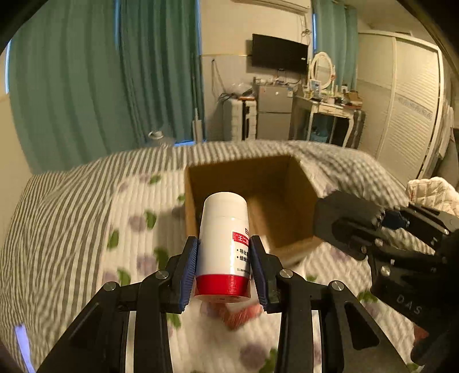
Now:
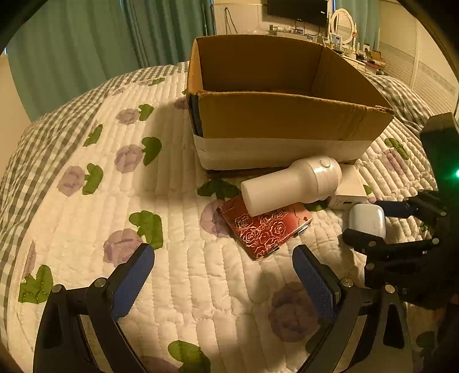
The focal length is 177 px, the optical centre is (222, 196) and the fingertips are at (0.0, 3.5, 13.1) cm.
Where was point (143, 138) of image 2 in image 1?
[153, 247]
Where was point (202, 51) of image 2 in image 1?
[193, 179]
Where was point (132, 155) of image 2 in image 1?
[148, 262]
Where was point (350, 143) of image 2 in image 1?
[295, 257]
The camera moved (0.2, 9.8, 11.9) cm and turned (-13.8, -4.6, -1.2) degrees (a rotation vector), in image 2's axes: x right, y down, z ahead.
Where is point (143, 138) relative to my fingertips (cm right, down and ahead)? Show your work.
Same point in image 1: (153, 247)
Lens distortion: too large to triangulate
Estimated depth ≈ 21.5 cm
Right of the camera ≈ -10.8 cm
Down from the camera ≈ -7.9 cm
From the fingertips = (right, down, depth) - fingertips = (-10.8, -7.9, 21.5) - (0.0, 3.5, 13.1) = (-10.8, -11.4, 8.4) cm
Between the fingers? no
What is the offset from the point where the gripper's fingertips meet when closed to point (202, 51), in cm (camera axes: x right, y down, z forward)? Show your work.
Same point in image 1: (193, 179)
Lens distortion: too large to triangulate
Estimated depth ≈ 19.7 cm
Right of the camera ≈ -3.1 cm
Down from the camera ≈ -21.8 cm
From the fingertips = (right, down, depth) - fingertips = (-3.1, -21.8, 19.7) - (0.0, 3.5, 13.1) = (-3.1, -25.3, 6.6) cm
Between the fingers? no
